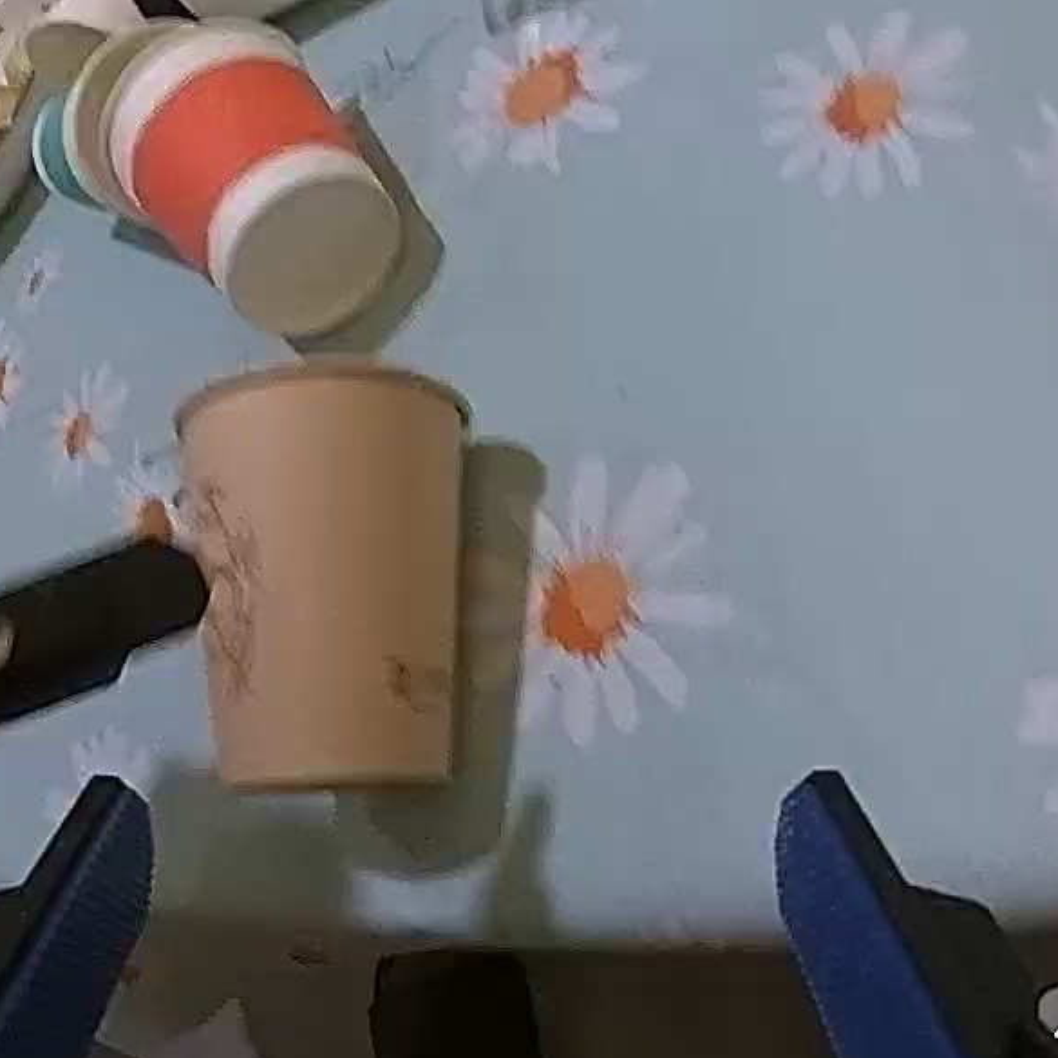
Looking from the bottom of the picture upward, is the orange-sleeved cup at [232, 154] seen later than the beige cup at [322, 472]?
Yes.
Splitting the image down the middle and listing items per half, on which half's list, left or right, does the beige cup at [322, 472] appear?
Left.
